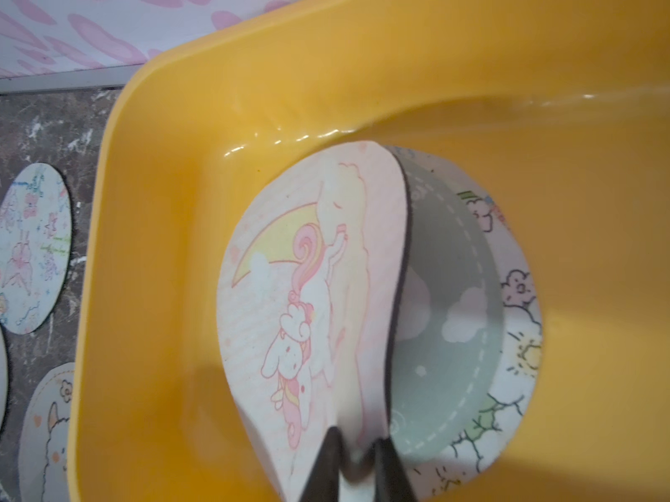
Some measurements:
the box at pixel [151, 217] vs the pink coaster at pixel [304, 282] nearer - The pink coaster
farther target (the surface at [152, 345], the grey coaster at pixel [448, 305]) - The surface at [152, 345]
the surface at [127, 373] distance from lens - 181 millimetres
depth reading for the surface at [325, 47] - 130 millimetres
